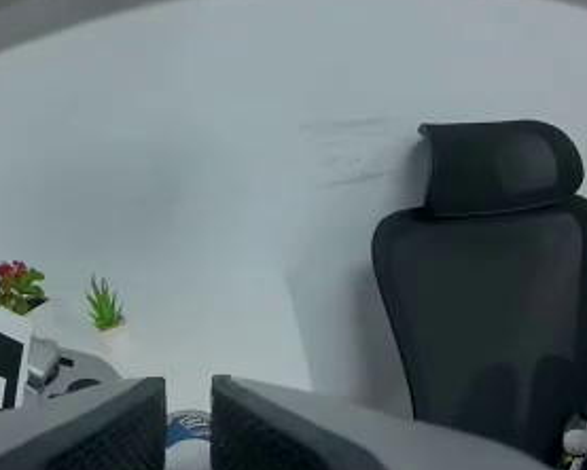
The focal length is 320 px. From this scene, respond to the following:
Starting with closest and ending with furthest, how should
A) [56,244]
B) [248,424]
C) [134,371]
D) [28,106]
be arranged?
[248,424], [134,371], [28,106], [56,244]

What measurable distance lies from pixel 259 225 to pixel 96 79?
1.384 feet

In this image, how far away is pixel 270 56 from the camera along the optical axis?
51.6 centimetres

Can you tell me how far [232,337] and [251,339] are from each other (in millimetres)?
32

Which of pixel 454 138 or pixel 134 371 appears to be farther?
pixel 454 138

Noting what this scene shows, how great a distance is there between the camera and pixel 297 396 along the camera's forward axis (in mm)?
96

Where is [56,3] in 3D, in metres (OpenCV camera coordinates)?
(-0.405, -0.444, 0.399)

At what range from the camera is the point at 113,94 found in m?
0.488

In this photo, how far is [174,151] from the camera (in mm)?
548

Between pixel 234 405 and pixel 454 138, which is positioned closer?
pixel 234 405

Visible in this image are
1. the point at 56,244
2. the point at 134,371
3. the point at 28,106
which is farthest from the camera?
the point at 56,244

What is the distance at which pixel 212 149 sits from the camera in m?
0.559

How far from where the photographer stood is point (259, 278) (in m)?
0.671

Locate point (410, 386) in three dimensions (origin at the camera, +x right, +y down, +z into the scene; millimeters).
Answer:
(190, 231, 493)

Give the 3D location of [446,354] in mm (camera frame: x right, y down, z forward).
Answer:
(248, 185, 507)

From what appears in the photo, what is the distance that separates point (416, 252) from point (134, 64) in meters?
0.571

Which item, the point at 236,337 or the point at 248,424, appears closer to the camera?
the point at 248,424

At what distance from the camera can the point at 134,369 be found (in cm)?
41.9

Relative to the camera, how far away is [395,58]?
550 millimetres

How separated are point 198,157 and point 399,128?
37.7 cm

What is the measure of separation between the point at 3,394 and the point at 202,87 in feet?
1.755

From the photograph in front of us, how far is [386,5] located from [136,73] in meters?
0.464

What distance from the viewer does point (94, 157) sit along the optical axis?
0.523 meters
